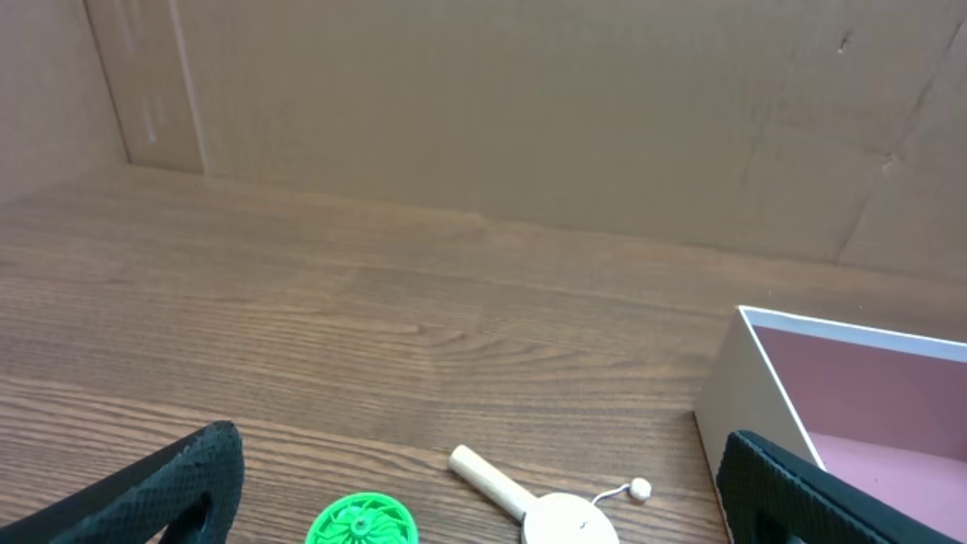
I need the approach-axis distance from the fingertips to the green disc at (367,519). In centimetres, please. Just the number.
8.7

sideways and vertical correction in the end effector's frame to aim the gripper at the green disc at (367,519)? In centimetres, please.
left 5.5, then down 13.6

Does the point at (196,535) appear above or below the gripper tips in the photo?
below

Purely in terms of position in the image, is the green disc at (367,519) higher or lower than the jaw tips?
lower

